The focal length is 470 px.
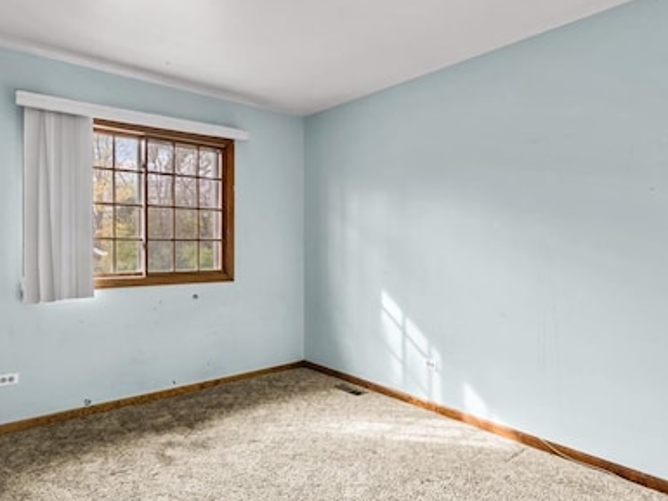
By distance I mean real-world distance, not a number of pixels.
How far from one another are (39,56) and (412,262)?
2.99 meters

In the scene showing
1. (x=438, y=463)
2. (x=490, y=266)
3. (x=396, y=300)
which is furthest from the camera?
(x=396, y=300)

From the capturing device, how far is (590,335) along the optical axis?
2632 mm

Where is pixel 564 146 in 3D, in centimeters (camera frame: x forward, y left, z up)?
(275, -132, 60)

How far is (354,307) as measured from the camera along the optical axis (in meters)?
4.10

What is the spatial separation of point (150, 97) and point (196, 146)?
1.76ft

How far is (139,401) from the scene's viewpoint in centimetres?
348

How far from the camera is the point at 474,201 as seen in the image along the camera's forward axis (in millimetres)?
3207

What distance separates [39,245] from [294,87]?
2198 mm

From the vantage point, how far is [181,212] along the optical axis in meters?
3.86

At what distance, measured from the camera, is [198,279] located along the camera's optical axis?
153 inches

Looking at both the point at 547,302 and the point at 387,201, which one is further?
the point at 387,201

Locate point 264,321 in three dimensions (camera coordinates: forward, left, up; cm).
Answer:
(432, 66, -66)

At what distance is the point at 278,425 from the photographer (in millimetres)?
3096

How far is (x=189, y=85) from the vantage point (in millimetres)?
3707

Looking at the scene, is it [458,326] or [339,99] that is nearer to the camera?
[458,326]

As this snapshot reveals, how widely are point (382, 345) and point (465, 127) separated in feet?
5.99

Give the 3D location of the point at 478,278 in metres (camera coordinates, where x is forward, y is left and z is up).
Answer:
(3.17, -0.96, -0.19)

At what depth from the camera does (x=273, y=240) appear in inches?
173

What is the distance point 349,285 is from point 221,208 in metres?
1.33

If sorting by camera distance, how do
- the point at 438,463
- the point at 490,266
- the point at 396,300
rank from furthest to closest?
the point at 396,300 > the point at 490,266 > the point at 438,463

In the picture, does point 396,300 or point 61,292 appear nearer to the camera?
point 61,292

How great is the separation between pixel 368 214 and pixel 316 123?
113 centimetres
